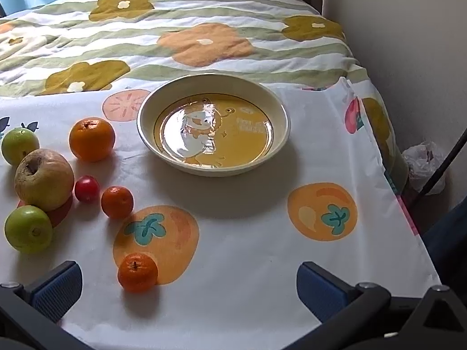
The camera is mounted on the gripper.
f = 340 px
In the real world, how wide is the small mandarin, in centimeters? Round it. 4cm
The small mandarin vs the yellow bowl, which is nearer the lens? the small mandarin
